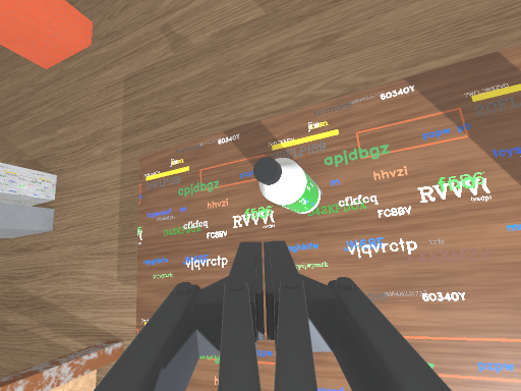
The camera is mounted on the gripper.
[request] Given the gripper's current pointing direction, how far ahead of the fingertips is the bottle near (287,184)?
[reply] About 205 mm
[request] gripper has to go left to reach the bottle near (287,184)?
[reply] No
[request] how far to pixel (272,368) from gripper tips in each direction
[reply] 19 mm right; 313 mm down; 236 mm forward
